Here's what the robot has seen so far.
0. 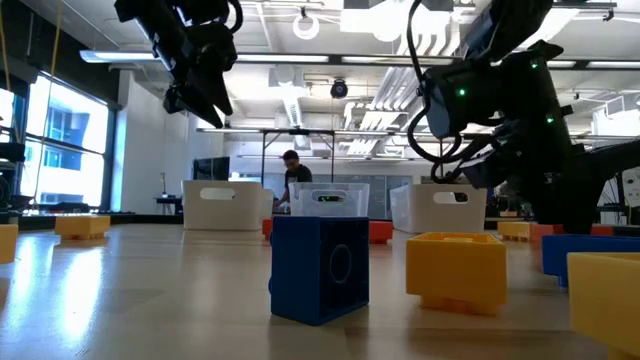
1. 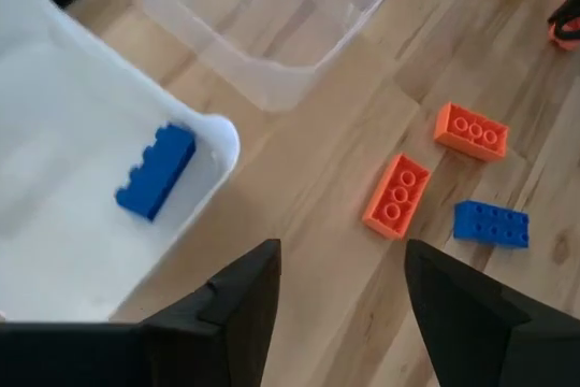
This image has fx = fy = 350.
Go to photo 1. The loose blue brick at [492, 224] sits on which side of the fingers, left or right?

right

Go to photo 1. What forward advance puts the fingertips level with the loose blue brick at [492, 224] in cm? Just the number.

17.6

